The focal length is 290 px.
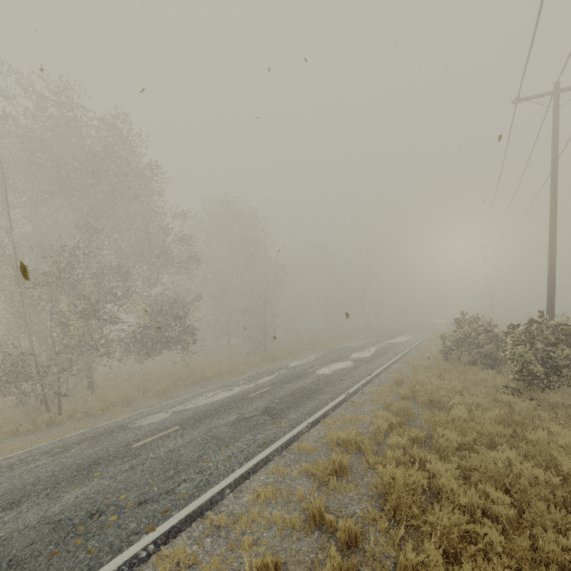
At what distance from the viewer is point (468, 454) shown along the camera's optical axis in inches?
270

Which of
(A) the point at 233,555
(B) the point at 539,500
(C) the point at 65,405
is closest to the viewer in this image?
(A) the point at 233,555

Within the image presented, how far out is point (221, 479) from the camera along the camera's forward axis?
621cm

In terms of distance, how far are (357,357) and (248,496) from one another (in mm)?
15127

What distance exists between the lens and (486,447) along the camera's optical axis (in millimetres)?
6828

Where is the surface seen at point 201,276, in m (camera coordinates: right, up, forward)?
(-9.21, 1.02, 31.17)

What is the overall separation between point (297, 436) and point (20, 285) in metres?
12.6

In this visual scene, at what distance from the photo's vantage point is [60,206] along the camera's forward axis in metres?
17.9

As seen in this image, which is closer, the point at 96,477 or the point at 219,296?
the point at 96,477

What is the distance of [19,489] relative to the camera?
20.8 ft

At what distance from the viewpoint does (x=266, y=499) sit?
18.6 ft

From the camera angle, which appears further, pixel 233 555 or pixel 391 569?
pixel 233 555

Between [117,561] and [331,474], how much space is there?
156 inches

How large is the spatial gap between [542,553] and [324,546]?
115 inches

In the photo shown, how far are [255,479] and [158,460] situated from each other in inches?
104

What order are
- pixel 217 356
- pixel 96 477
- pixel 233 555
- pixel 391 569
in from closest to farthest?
pixel 391 569 < pixel 233 555 < pixel 96 477 < pixel 217 356

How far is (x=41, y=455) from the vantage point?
8.20 meters

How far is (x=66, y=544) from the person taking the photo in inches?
182

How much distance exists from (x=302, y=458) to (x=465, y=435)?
4.17m

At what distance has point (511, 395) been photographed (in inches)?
383

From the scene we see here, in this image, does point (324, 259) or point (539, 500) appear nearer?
point (539, 500)

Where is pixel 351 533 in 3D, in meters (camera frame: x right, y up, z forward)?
(1.02, -3.82, 4.39)

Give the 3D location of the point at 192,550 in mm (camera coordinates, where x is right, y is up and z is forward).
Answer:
(-1480, -4213, 4531)
